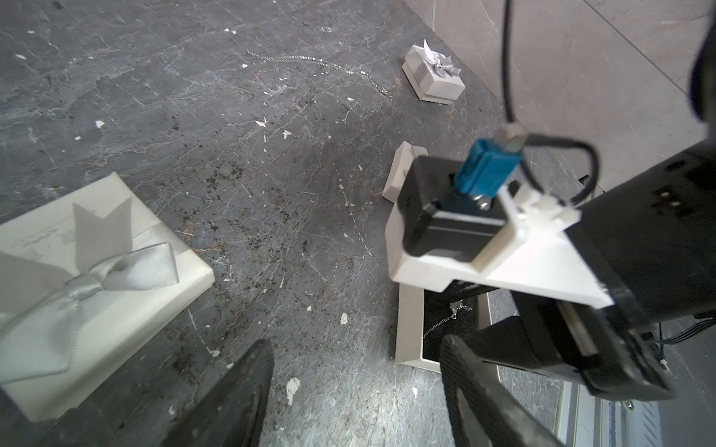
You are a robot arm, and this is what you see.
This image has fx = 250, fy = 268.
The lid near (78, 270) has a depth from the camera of 11.0 centimetres.
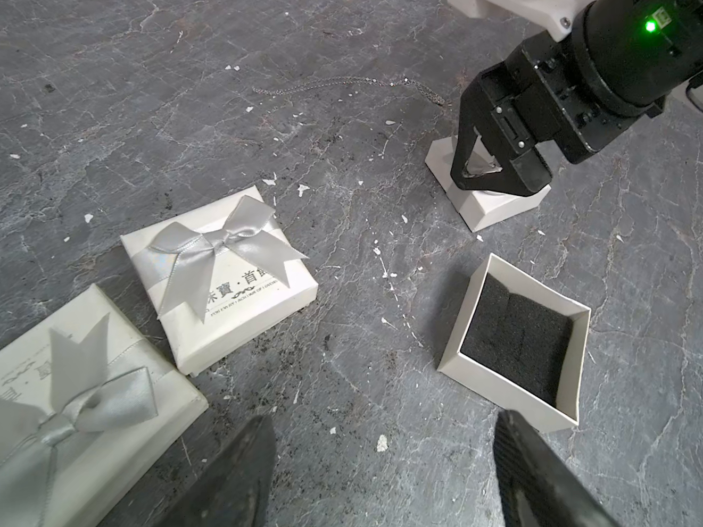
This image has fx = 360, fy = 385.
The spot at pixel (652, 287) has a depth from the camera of 27.7 centimetres.
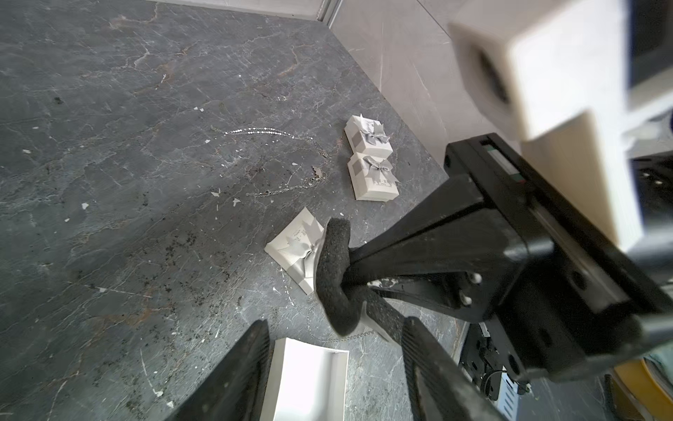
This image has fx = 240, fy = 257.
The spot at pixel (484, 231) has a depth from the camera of 8.9 centimetres.
